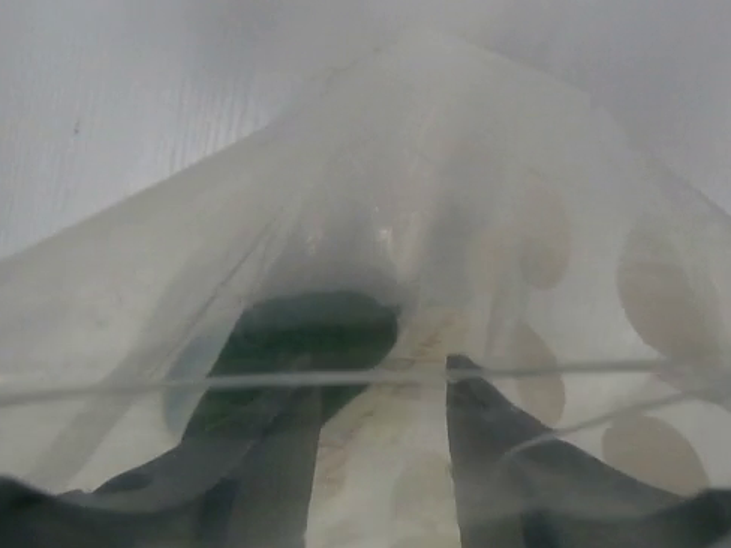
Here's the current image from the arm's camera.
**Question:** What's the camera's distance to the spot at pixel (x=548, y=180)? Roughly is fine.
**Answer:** ~23 cm

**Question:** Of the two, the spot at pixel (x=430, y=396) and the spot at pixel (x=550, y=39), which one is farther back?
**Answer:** The spot at pixel (x=430, y=396)

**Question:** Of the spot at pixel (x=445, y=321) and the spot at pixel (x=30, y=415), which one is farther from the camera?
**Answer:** The spot at pixel (x=30, y=415)

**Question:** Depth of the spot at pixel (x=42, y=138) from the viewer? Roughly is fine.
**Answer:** ~27 cm

